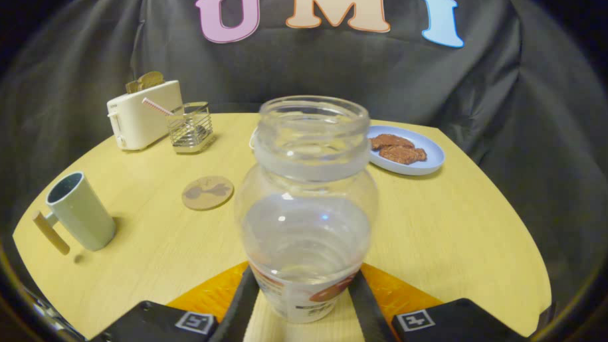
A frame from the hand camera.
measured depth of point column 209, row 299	85 mm
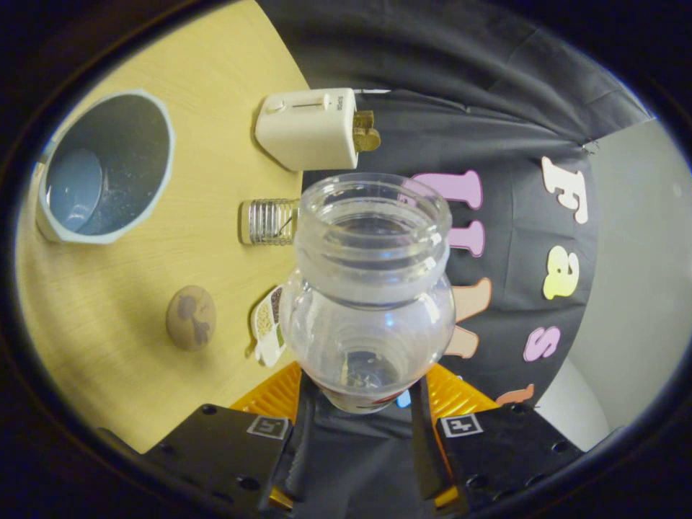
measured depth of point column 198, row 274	274 mm
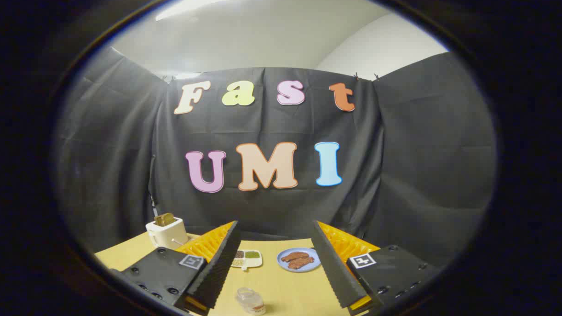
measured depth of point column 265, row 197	888 mm
